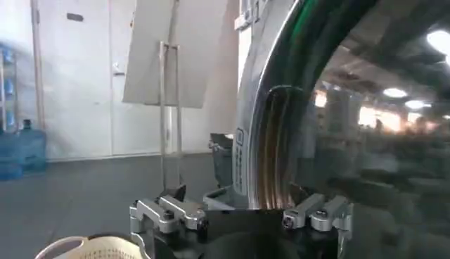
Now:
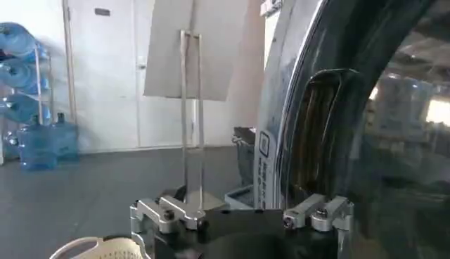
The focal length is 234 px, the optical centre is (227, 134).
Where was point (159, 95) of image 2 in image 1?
[138, 102]
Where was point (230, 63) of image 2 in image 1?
[207, 73]
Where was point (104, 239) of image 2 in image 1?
[89, 238]
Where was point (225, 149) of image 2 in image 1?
[199, 156]
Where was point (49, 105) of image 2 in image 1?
[14, 111]
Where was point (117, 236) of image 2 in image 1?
[104, 235]
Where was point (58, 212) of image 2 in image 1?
[29, 221]
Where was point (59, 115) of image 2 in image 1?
[25, 121]
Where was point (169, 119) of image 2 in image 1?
[144, 126]
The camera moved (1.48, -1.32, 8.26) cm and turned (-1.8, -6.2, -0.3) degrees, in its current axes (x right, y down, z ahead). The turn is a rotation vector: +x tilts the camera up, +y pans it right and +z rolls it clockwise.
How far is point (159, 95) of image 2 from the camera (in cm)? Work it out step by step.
In image 1: (138, 102)
Lens distortion: small
Corrected for the turn = (138, 102) rotated by (1.8, 6.2, 0.3) degrees = (166, 95)
Shift in x = 166 - 159 = 7 px, too small to triangulate
Depth by eye: about 131.4 cm
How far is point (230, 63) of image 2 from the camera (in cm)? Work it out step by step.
In image 1: (207, 73)
Lens distortion: small
Corrected for the turn = (207, 73) rotated by (1.8, 6.2, 0.3) degrees = (233, 65)
Shift in x = 233 - 230 = 3 px, too small to triangulate
Depth by eye: about 144.0 cm
